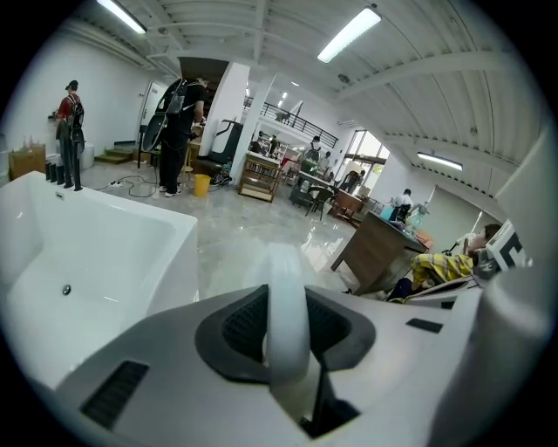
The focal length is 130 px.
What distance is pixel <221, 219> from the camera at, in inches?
55.9 inches
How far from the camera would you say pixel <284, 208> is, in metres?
2.555 metres
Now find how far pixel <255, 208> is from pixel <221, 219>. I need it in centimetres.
70.4 centimetres
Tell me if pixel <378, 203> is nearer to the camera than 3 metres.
no
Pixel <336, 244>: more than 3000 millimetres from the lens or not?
no
